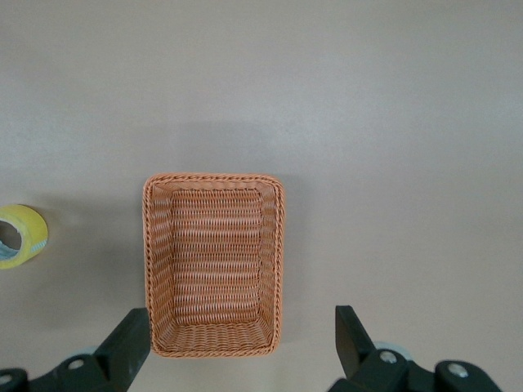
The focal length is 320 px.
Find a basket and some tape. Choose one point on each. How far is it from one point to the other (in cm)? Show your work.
Basket: pixel (213, 226), depth ≈ 60.9 cm
Tape: pixel (28, 222), depth ≈ 55.7 cm
Gap in the image plane ≈ 32.3 cm
Depth gap = 60.9 - 55.7 = 5.2 cm
Straight-line distance = √(gap in the image plane² + depth gap²) = √(32.3² + 5.2²) = 32.7 cm
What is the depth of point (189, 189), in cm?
59.5
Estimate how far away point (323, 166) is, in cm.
60.8
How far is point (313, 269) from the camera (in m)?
0.64
